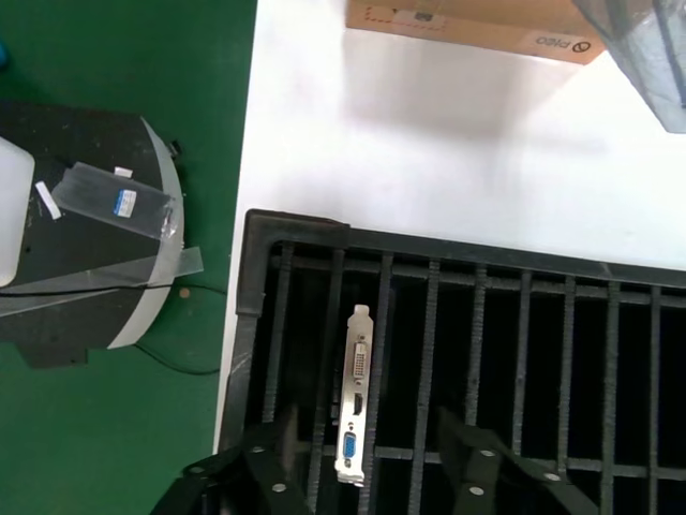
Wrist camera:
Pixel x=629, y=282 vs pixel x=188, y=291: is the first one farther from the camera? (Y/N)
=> N.
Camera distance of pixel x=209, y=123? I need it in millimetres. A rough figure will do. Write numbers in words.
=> One thousand one hundred forty-two millimetres.
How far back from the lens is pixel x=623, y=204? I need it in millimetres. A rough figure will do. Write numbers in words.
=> Four hundred ninety-eight millimetres.
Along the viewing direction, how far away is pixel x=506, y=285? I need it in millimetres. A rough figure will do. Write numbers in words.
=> Three hundred thirty-one millimetres.
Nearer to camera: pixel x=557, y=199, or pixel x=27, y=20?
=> Pixel x=557, y=199.
